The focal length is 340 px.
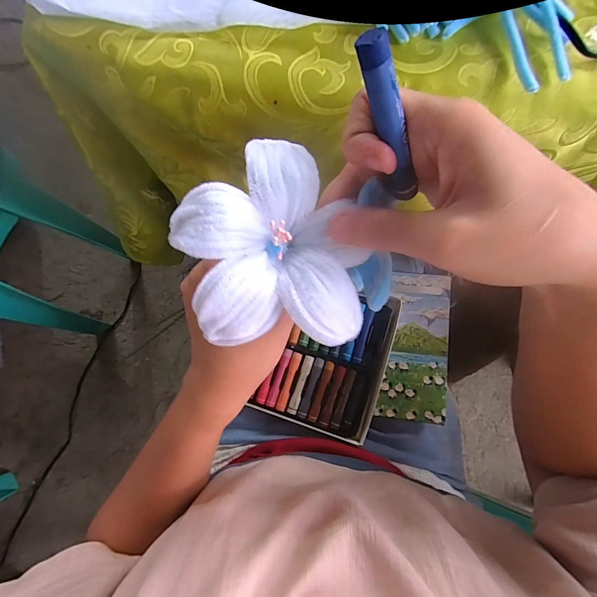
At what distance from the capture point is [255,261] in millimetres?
164

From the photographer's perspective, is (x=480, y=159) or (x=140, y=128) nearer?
(x=480, y=159)

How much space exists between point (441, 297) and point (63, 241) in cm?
107.1

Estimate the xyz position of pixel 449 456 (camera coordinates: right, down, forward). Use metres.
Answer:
(0.178, 0.186, 0.400)

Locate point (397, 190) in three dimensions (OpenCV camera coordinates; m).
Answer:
(0.047, -0.051, 0.160)

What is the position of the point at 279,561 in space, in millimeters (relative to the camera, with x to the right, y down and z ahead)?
(-11, 147, 190)

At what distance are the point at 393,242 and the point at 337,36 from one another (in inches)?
7.78

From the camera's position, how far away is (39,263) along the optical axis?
0.995 metres

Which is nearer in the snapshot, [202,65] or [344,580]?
[344,580]

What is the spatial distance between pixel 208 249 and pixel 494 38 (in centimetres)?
25.7

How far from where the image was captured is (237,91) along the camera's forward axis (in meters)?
0.244

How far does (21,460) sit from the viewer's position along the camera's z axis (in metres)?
0.898

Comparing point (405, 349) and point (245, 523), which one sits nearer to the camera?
point (245, 523)

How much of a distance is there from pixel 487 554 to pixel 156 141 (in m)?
0.428

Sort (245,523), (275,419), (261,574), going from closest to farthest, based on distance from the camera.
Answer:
1. (261,574)
2. (245,523)
3. (275,419)

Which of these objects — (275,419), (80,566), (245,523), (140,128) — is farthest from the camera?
(275,419)

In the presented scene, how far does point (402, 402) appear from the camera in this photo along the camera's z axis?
38.2 centimetres

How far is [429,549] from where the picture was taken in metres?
0.211

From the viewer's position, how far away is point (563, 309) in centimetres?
16.0

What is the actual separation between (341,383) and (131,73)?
1.115ft

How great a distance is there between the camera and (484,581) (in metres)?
0.196

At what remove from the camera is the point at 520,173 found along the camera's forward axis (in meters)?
0.121

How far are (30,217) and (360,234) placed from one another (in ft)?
2.399
